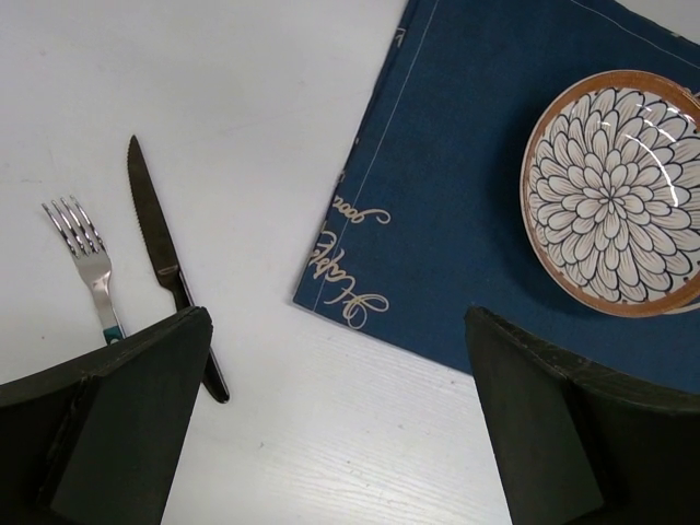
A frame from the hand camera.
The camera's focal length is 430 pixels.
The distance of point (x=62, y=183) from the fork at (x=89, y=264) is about 64 mm.
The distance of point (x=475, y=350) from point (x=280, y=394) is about 231 mm.
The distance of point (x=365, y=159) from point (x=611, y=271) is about 236 mm.
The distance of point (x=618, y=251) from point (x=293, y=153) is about 295 mm.
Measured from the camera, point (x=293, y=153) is 344 mm away.
